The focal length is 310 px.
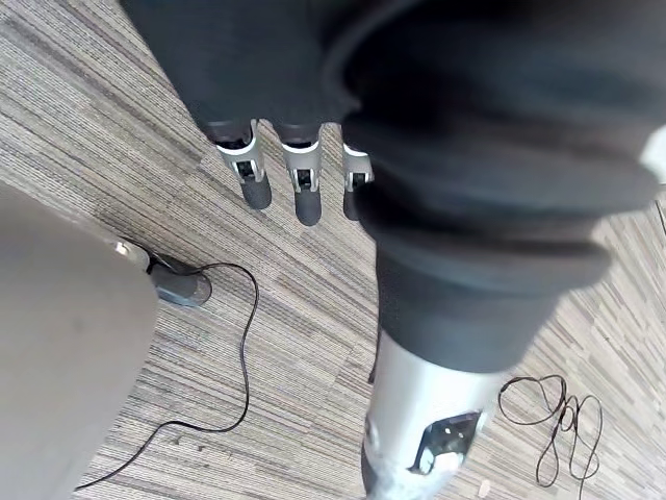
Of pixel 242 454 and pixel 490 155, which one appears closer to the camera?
pixel 490 155

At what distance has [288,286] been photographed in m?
0.655

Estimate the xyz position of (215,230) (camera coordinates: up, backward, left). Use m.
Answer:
(0.056, -0.584, 0.231)

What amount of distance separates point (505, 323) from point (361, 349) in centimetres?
70.8

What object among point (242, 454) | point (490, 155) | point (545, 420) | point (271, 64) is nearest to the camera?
point (490, 155)

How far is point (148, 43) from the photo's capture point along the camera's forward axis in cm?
7.1

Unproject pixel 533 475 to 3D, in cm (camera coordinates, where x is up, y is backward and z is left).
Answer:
(-75.3, -111.6, -67.7)

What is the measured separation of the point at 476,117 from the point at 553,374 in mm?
1357

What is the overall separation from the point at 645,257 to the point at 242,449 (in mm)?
1762

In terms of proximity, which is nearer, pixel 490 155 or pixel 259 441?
pixel 490 155

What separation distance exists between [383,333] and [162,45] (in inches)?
3.27

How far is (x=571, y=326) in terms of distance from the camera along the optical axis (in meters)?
1.151

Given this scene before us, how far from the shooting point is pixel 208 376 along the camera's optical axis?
608mm

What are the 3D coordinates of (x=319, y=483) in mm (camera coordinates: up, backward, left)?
(-513, -735, 48)

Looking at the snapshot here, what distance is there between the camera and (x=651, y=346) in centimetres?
150.1

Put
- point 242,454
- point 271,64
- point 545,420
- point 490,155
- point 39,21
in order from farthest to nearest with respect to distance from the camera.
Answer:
point 545,420
point 242,454
point 39,21
point 271,64
point 490,155

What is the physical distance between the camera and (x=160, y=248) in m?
0.546

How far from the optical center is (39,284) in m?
0.103

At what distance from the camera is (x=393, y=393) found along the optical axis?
3.08 inches

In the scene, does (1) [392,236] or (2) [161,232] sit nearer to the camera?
(1) [392,236]

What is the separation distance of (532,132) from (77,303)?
144 mm

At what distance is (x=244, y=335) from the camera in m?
0.627

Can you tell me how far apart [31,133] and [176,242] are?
0.802 feet
